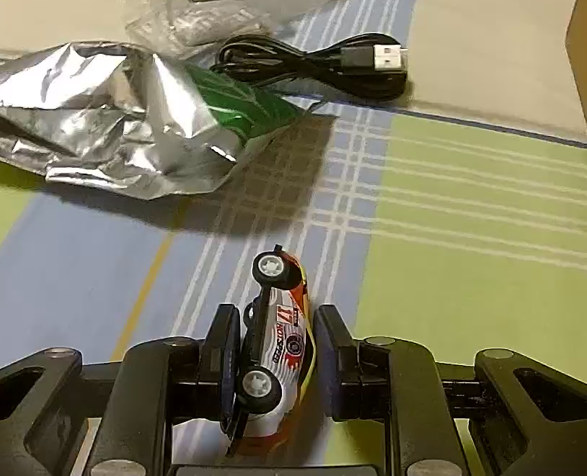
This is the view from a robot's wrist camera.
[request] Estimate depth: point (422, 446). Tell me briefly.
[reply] About 6.6 centimeters from the camera.
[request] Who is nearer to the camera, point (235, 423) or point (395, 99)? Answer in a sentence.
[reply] The nearer one is point (235, 423).
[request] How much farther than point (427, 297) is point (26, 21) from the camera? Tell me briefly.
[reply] Close to 11.1 centimeters.
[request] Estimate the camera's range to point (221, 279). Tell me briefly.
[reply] Depth: 19.4 centimeters.
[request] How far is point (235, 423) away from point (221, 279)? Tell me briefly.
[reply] About 8.5 centimeters.
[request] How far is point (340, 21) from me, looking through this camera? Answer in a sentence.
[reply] Point (340, 21) sits about 28.7 centimeters away.
